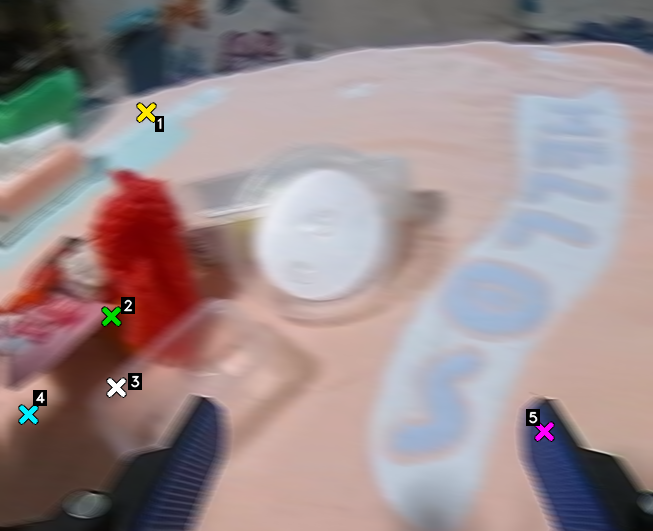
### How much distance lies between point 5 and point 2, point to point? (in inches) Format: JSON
{"value_in": 9.3}

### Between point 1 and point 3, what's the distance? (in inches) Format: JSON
{"value_in": 22.5}

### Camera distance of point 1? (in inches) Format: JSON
{"value_in": 28.1}

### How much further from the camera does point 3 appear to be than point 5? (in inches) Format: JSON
{"value_in": 6.6}

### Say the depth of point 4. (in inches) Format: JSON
{"value_in": 10.4}

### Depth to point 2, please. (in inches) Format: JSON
{"value_in": 10.2}

